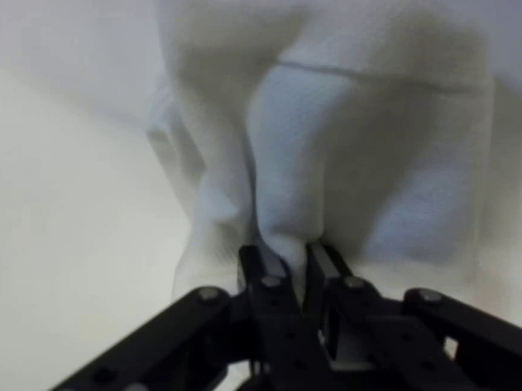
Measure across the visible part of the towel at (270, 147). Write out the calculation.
Physical size ≈ 12.3 cm
Edge pixels: (153, 147), (488, 148)
Apparent size = √((488 - 153)² + (148 - 147)²) = 335 px
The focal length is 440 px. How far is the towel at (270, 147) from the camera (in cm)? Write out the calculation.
Depth = focal length × physical size / apparent size = 440 × 12.3 / 335 = 16.2 cm
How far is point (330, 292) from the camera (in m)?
0.13
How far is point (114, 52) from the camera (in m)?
0.17
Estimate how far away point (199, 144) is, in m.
0.18
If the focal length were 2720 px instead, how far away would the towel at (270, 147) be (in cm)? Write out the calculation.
Depth = focal length × physical size / apparent size = 2720 × 12.3 / 335 = 99.9 cm
